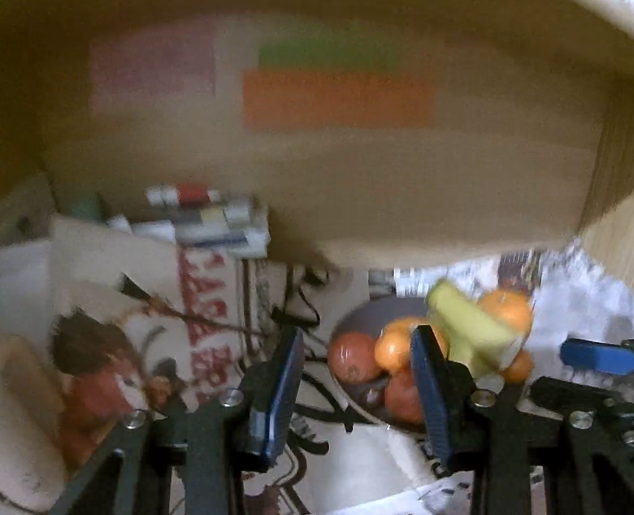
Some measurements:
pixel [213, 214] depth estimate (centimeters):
30.5
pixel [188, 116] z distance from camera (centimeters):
30.2
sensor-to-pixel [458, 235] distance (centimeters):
41.4
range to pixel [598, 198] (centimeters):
37.9
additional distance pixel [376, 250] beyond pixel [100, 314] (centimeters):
18.2
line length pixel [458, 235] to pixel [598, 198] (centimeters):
26.0
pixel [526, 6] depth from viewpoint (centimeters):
19.5
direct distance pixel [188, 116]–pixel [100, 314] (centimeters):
20.6
